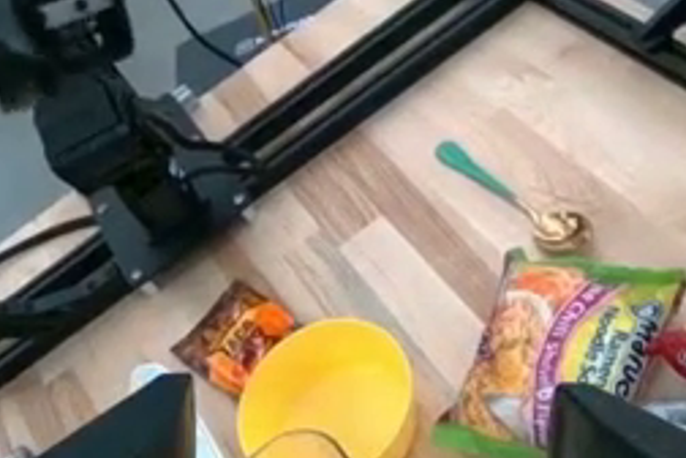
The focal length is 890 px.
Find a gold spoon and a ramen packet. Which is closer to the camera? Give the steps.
Gold spoon: pixel (556, 224), depth ≈ 60.7 cm
Ramen packet: pixel (581, 314), depth ≈ 52.3 cm
Depths: 52.3 < 60.7
Closer to the camera: ramen packet
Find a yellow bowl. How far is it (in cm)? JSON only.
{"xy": [333, 383], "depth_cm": 59.5}
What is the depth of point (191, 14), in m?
2.645
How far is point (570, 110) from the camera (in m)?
0.681
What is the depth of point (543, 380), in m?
0.508
